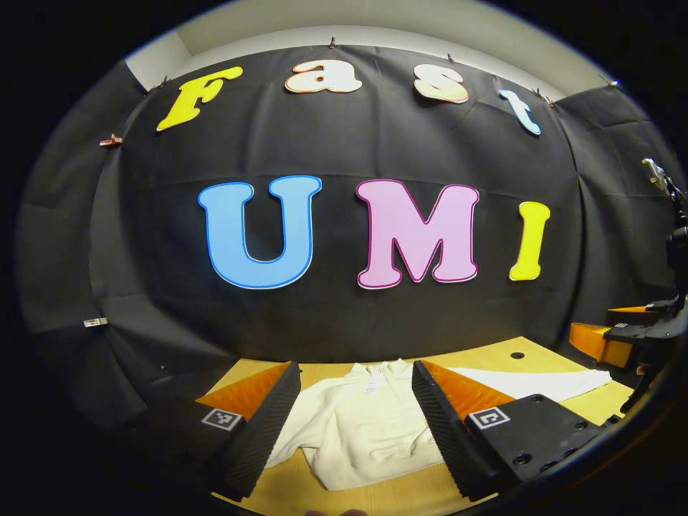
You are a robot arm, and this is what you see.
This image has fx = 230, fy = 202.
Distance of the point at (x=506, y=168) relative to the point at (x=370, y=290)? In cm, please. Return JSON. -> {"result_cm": 61.3}
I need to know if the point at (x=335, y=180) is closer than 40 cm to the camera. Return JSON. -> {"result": false}
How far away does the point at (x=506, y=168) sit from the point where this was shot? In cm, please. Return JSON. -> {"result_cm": 53.9}
